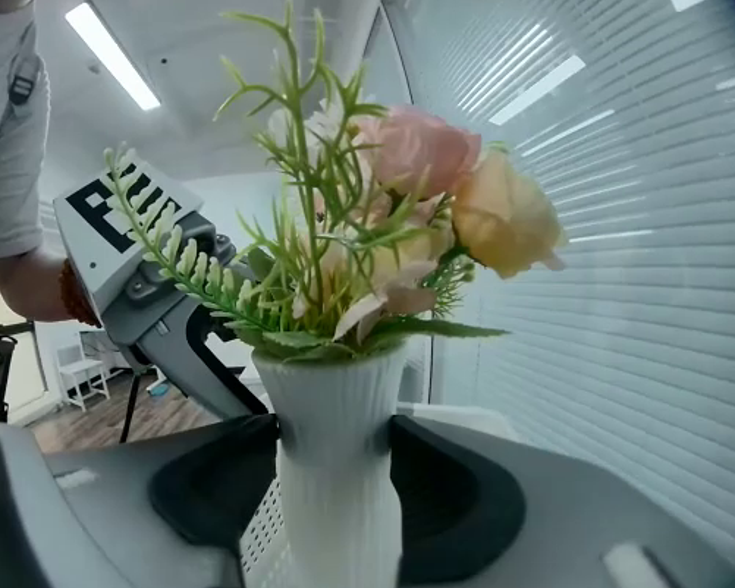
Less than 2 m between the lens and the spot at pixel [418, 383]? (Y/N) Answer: Y.
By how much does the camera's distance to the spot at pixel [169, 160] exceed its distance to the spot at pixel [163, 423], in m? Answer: Roughly 0.81 m.
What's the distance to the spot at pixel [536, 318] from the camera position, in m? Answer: Roughly 0.35 m.
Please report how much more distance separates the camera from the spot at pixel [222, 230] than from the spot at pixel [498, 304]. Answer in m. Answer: Roughly 1.82 m.
